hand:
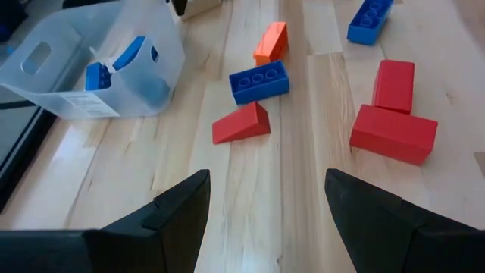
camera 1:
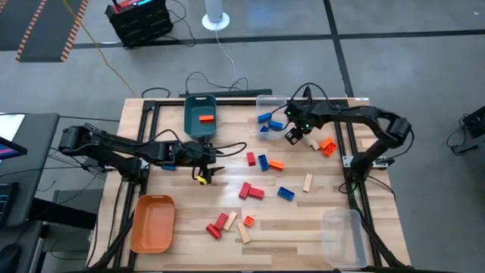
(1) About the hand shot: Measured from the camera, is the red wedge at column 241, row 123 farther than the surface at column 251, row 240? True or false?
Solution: true
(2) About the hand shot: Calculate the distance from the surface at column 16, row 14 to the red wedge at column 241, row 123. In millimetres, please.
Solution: 3558mm
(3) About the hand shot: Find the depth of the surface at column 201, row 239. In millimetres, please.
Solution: 92mm
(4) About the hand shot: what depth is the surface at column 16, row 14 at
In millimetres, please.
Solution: 2556mm
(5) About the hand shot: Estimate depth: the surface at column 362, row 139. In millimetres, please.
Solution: 219mm
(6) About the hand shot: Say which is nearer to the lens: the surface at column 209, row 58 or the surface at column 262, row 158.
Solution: the surface at column 262, row 158
